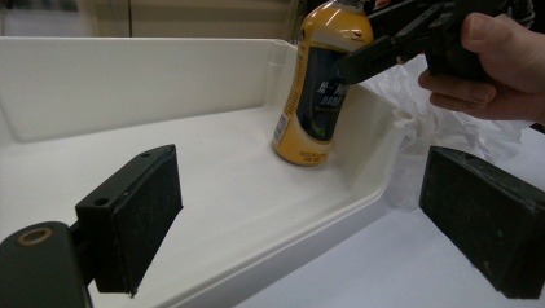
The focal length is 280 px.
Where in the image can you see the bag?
(452, 128)

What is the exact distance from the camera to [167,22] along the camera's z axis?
148.5 cm

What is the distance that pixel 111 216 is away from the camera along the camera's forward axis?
0.212ft

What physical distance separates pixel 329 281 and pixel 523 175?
1.041 feet

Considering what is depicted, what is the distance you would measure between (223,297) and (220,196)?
82mm

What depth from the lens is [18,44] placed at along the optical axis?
7.98 inches

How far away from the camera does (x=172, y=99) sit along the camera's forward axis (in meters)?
0.291

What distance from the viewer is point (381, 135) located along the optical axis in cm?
23.8

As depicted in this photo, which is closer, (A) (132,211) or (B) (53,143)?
(A) (132,211)

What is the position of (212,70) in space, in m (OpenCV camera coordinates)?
(-0.064, -0.090, 0.303)

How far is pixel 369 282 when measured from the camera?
0.195 m

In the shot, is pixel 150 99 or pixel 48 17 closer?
pixel 150 99

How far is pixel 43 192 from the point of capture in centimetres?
19.5

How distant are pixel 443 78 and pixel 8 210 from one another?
0.344 metres

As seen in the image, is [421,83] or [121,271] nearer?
[121,271]

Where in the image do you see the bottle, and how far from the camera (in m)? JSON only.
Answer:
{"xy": [317, 96], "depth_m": 0.239}

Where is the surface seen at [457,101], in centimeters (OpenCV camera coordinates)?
(17.1, -4.8, 25.7)

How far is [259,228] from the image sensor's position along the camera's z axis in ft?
0.695

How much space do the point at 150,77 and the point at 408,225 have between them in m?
0.273
